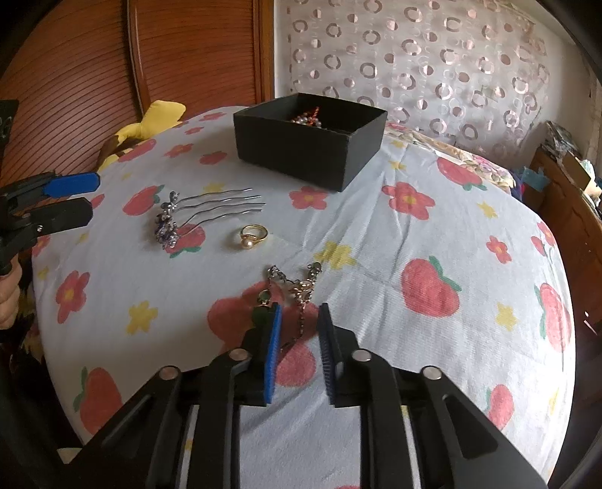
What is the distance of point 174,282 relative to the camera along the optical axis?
0.464ft

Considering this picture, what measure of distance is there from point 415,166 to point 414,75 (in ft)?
5.889

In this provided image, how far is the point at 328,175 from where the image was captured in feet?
0.633

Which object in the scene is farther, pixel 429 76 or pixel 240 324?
pixel 429 76

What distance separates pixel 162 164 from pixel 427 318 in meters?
0.331

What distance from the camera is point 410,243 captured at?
16.6cm

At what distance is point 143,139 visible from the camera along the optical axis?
527 mm

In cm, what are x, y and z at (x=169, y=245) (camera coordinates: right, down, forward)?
(-10.0, -0.6, 15.7)

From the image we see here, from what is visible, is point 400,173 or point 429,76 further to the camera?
point 429,76

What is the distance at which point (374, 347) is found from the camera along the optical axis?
11.7 cm

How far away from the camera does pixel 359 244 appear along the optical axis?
165mm

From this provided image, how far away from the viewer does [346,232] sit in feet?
0.563

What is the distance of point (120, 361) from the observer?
0.333ft

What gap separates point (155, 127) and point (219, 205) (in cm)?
58.7

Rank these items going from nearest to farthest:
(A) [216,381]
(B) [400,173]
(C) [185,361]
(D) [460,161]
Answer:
(A) [216,381] → (C) [185,361] → (B) [400,173] → (D) [460,161]

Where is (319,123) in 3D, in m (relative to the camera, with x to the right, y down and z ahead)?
(0.026, -0.173, 0.274)

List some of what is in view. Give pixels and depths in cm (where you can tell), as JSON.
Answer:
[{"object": "pearl ring", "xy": [252, 235]}, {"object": "hair comb", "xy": [177, 222]}, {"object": "bracelet", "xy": [301, 297]}, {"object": "flowered bed", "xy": [376, 233], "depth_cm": 17.2}, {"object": "black box", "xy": [301, 146], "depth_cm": 18.6}]

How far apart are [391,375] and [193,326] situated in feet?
0.360
